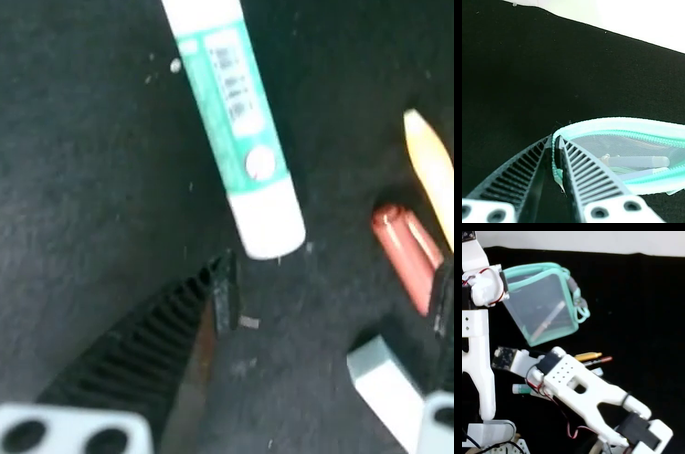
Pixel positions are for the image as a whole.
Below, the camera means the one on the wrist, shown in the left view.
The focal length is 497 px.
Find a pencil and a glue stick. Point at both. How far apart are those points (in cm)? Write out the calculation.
Pencil: at (451, 193), depth ~ 16.4 cm
Glue stick: at (232, 111), depth ~ 14.6 cm
Gap across the image ~ 7.4 cm
Depth gap = 16.4 - 14.6 = 1.8 cm
Straight-line distance = sqrt(gap across the image**2 + depth gap**2) = sqrt(7.4**2 + 1.8**2) = 7.6 cm
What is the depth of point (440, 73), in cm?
16.1
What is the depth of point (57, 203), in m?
0.165
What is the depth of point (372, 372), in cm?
18.4
